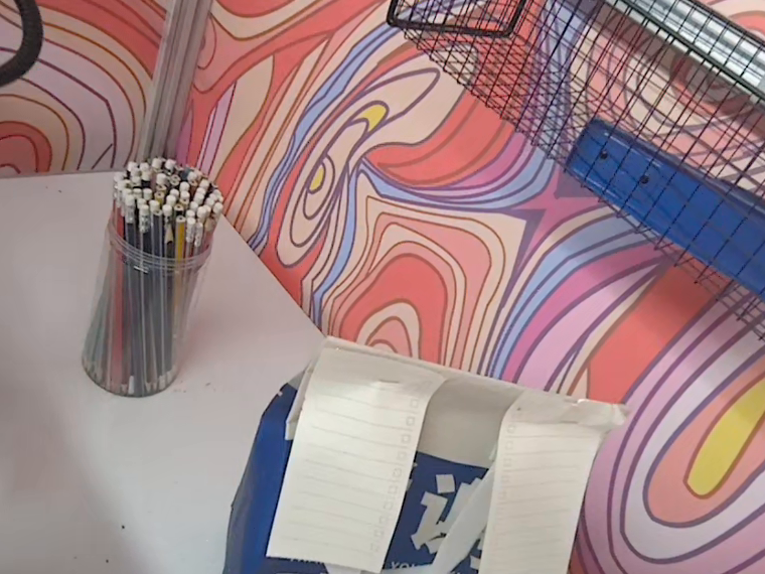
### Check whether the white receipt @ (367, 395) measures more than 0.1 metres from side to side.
no

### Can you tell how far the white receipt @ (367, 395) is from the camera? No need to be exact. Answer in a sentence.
In camera coordinates, the white receipt @ (367, 395) has a depth of 0.37 metres.

